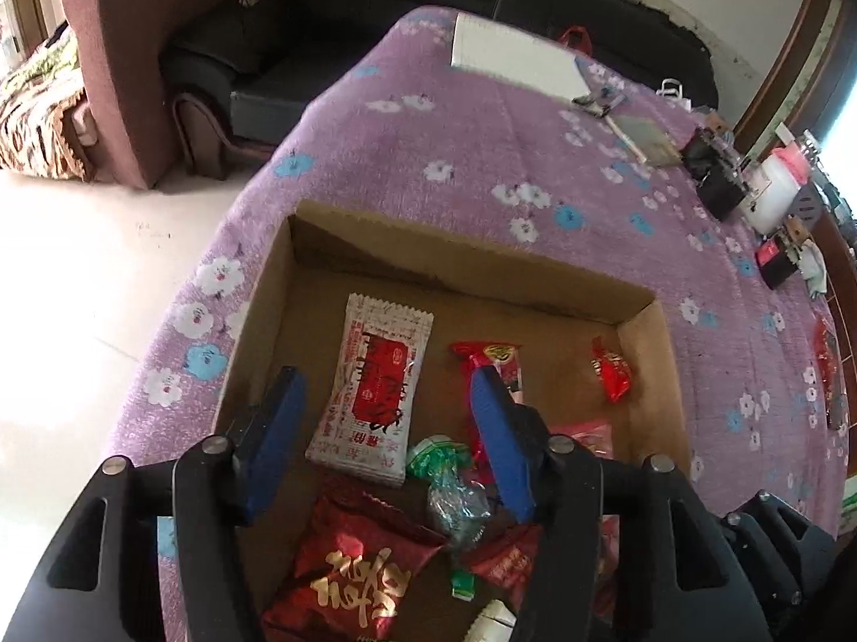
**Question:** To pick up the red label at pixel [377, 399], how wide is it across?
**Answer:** 17 mm

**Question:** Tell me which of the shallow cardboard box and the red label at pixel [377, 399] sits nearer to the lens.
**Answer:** the red label

